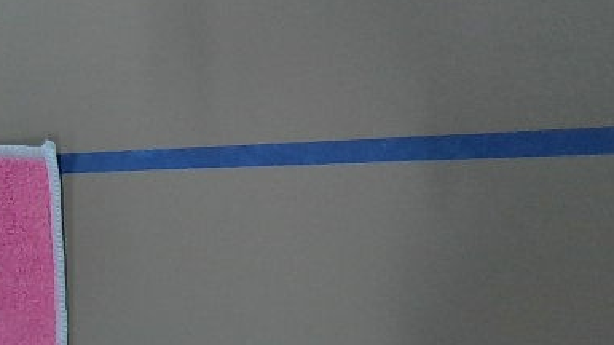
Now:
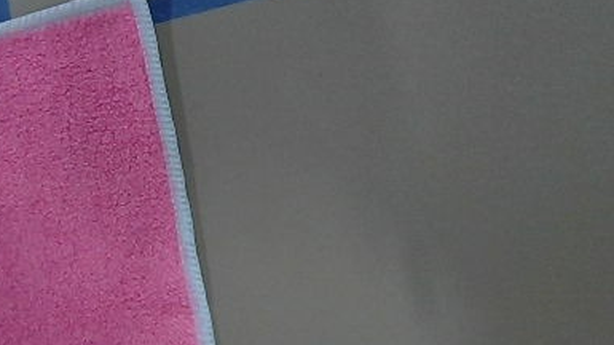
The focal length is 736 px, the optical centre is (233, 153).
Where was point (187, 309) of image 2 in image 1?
out of view
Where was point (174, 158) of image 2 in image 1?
[60, 277]
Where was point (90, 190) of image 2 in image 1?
[0, 285]
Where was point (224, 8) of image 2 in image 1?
[108, 178]
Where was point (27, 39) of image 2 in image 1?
out of view
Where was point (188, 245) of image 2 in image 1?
[62, 341]
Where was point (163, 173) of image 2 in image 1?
[51, 286]
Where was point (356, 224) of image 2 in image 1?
out of view
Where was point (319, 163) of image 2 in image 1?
[156, 306]
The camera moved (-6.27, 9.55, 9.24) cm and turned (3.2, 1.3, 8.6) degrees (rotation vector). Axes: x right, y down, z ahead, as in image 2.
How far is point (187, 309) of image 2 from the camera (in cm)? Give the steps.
Match in image 1: out of view, so can't triangulate
Depth by eye ~ 27.8 cm
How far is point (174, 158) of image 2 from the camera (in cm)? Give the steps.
Match in image 1: (60, 277)
Lens distortion: small
Without the rotation = (60, 277) rotated by (-3.2, -1.3, -8.6) degrees = (64, 347)
Shift in y = 347 - 158 = 189 px
Pixels from centre = 347 - 153 = 194 px
Depth = (focal length * move down - pixels from centre * move ahead) / shift = (736 * 9.55 - 194 * 9.24) / 189 = (7028.8 - 1792.56) / 189 = 5236.24 / 189 = 27.7 cm
